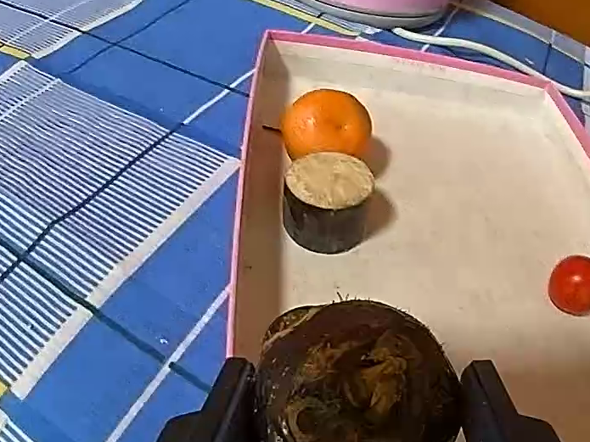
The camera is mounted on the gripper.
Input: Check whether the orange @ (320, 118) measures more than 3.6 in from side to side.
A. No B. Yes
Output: A.
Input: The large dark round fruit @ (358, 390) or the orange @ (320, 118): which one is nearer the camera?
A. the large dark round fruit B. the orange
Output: A.
